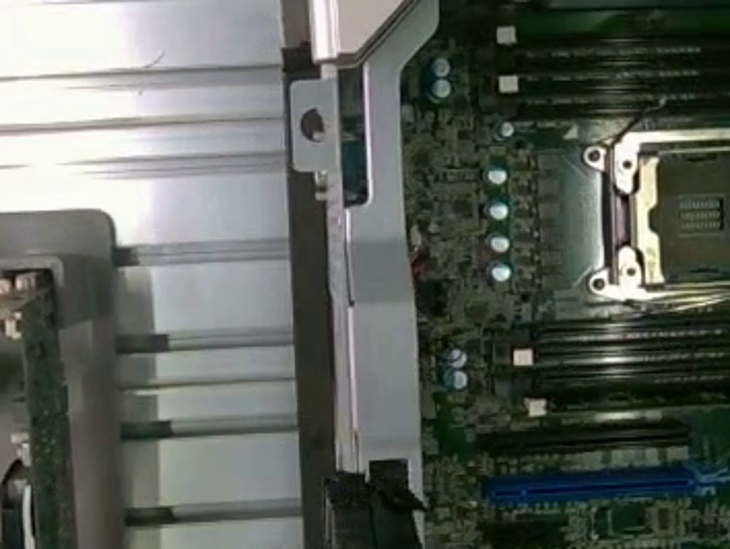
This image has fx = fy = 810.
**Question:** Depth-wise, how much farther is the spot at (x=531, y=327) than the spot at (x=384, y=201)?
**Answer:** The spot at (x=531, y=327) is 0.140m farther back.

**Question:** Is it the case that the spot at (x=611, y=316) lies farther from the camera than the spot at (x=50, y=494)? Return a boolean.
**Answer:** true

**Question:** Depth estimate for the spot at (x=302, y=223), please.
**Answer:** 0.349m.

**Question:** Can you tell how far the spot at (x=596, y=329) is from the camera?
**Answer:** 0.359m or so.

